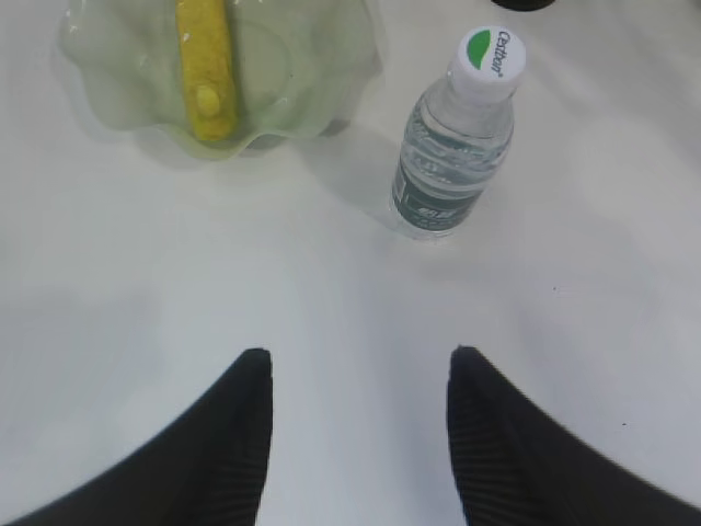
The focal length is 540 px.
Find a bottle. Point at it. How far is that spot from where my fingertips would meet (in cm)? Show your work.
Where the fingertips would meet: at (361, 386), depth ~ 12.0 cm
Bottle: at (458, 132), depth ~ 27.3 cm
Forward = object depth - fingertip depth = 27.3 - 12.0 = 15.3 cm
Right of the fingertips ~ 5.2 cm
Down from the fingertips ~ -8.9 cm
Distance = sqrt(forward**2 + right**2 + down**2) = sqrt(15.3**2 + 5.2**2 + (-8.9)**2) = 18.4 cm
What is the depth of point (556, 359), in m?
0.372
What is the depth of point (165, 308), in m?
0.375
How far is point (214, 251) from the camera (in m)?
0.390
